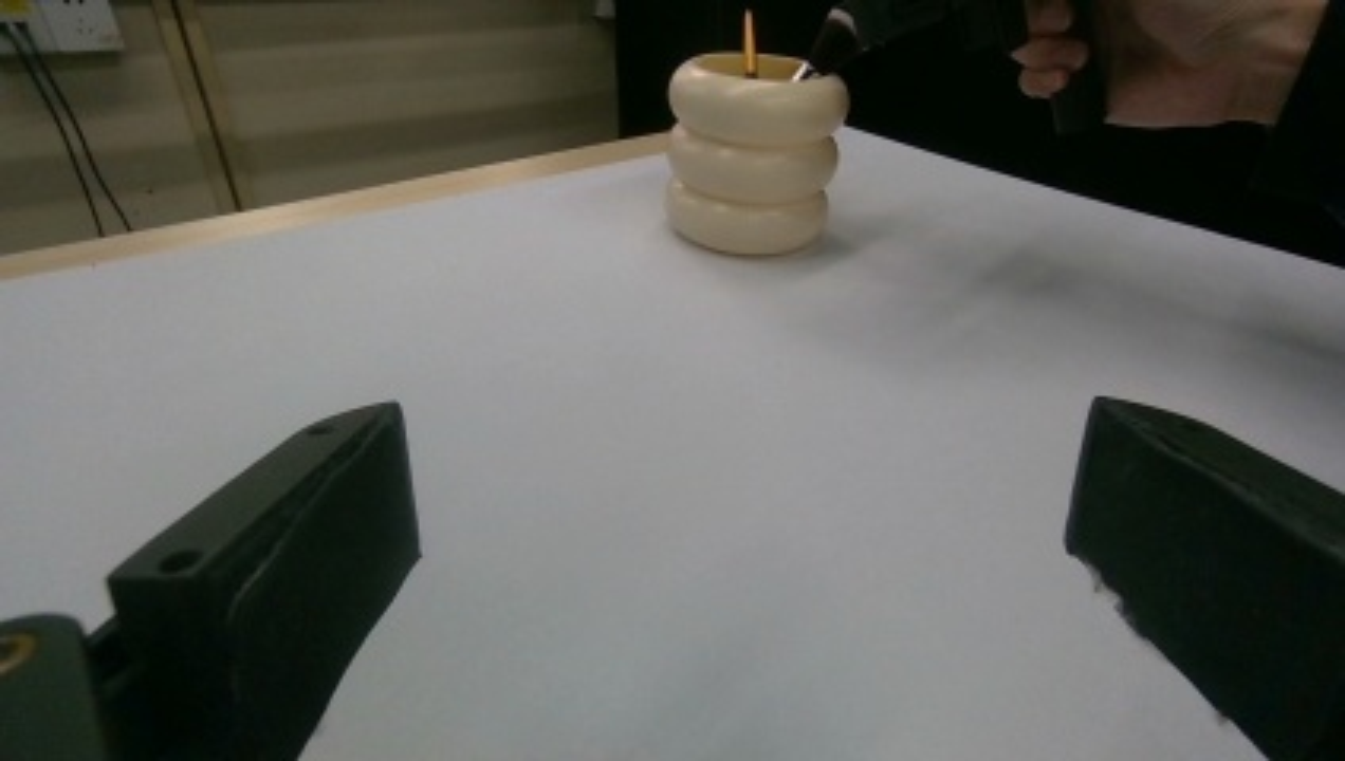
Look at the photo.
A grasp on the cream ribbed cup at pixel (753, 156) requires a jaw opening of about 0.094 m.
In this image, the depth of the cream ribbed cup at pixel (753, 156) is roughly 0.375 m.
